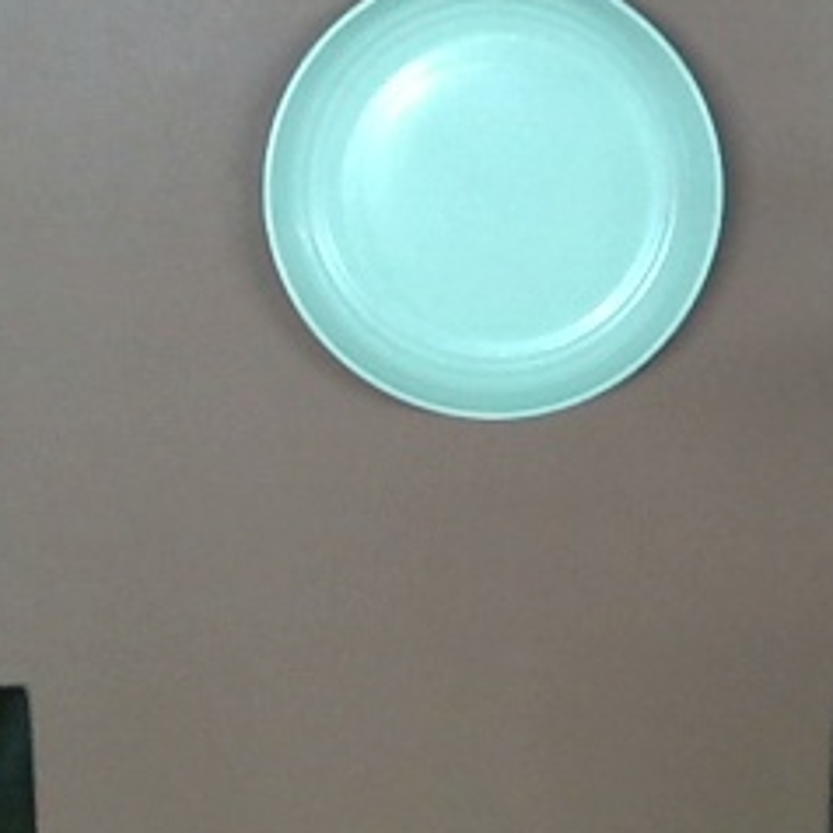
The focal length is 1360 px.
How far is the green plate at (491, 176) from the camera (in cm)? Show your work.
Real size ≈ 20.0 cm
Edges: (276, 117), (708, 261)
Apparent size = √((708 − 276)² + (261 − 117)²) = 455 px
Distance = focal length × real size ÷ apparent size = 1360 × 20.0 ÷ 455 = 59.8 cm
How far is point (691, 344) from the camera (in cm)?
62.9
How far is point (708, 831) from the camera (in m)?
0.67
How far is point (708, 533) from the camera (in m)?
0.64
